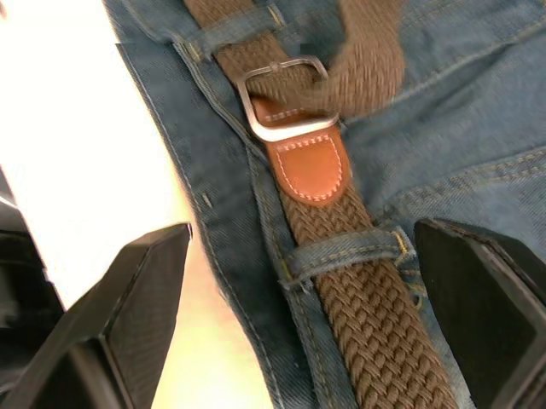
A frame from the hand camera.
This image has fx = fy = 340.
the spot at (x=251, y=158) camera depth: 0.136 meters
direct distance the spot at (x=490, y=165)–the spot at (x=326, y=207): 0.069 meters
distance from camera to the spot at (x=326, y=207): 0.120 meters
